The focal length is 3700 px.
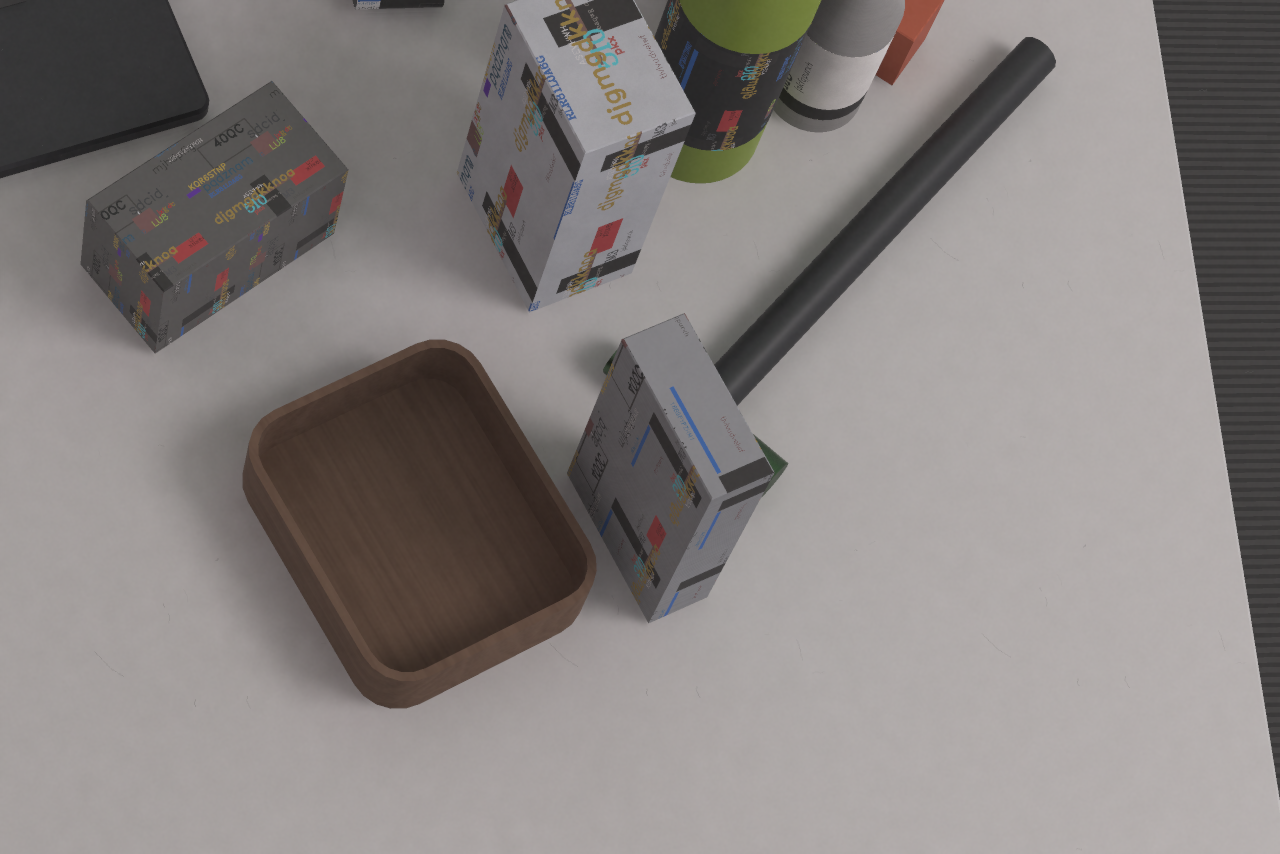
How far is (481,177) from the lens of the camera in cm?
202.2

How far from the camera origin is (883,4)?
2.007m

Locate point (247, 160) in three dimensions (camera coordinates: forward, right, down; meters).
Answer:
(1.951, -0.207, -0.141)

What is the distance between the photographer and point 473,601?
1.956 metres

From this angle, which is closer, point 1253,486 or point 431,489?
point 431,489

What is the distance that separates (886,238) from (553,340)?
0.650 ft

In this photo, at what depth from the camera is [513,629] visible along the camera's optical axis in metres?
1.910

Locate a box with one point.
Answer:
(668,468)

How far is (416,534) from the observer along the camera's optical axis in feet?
6.447

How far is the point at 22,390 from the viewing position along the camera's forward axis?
6.435 ft

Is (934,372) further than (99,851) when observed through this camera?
Yes

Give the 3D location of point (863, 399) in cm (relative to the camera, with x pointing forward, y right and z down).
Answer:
(204.8, 12.4, -1.5)

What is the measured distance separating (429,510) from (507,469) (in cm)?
4.9

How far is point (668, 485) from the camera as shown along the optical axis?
186.1 cm

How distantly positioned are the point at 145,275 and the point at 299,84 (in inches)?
7.64

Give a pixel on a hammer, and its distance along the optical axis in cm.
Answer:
[879, 225], 206.4 cm

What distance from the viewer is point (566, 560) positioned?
1967mm

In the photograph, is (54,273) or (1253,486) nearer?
(54,273)

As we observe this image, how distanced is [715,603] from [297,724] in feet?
0.775
